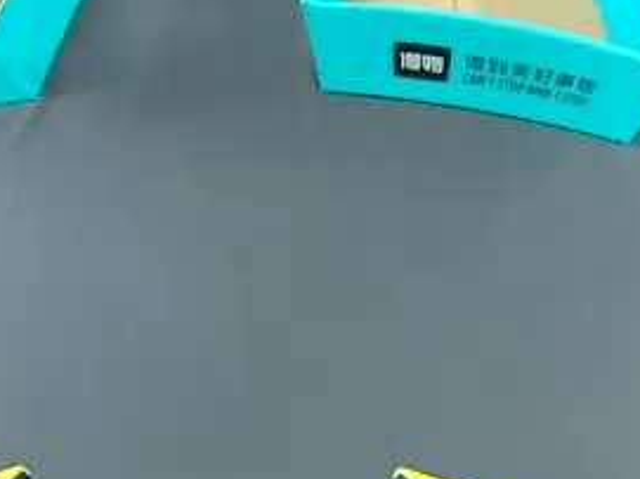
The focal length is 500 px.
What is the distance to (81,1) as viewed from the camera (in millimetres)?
663

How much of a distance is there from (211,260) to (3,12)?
0.436m

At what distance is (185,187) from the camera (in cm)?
52.5

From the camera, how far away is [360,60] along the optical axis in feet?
1.582

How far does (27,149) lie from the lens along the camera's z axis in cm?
57.7

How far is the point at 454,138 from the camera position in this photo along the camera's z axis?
51.1 centimetres

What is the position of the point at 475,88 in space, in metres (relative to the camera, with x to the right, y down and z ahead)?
(0.166, -0.157, 0.483)

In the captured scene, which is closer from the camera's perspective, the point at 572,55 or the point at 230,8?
the point at 572,55

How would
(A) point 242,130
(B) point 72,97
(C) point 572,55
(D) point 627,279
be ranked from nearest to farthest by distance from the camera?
(C) point 572,55 → (D) point 627,279 → (A) point 242,130 → (B) point 72,97

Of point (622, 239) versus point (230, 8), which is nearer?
point (622, 239)

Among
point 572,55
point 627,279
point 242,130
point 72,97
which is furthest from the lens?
point 72,97

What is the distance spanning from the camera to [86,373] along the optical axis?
46.9 cm

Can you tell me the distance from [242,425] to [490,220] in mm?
314

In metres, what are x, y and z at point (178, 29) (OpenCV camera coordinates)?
(-0.176, -0.287, 0.607)

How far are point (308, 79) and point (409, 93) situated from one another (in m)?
0.118

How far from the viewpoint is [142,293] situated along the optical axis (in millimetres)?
491

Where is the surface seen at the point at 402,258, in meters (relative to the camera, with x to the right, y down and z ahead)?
(0.080, 0.017, 0.476)

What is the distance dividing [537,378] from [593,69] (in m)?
0.294

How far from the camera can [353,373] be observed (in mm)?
446

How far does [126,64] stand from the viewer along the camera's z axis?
1.962ft

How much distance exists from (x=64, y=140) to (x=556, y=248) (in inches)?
23.19

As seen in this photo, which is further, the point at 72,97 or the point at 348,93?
the point at 72,97
